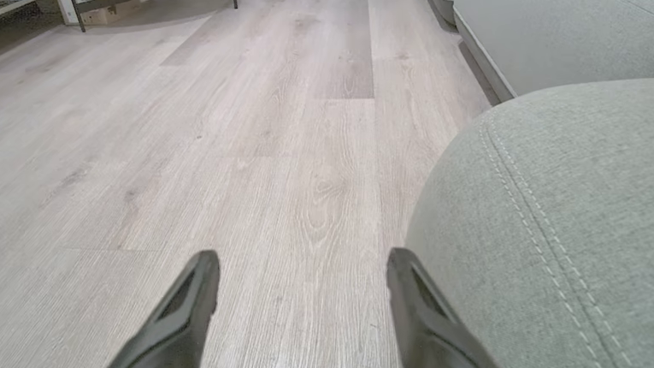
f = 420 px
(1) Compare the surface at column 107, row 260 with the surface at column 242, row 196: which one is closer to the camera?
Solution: The surface at column 107, row 260 is in front.
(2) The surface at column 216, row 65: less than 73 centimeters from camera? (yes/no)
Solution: no
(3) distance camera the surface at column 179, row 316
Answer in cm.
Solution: It's roughly 9.2 centimeters from the lens.
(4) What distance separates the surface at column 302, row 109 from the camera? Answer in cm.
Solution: I'd estimate 110.2 centimeters.
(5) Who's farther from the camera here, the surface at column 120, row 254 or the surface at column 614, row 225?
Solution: The surface at column 120, row 254 is the farther one.
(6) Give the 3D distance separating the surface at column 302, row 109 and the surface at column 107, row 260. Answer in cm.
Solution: It comes to 60.7 centimeters.
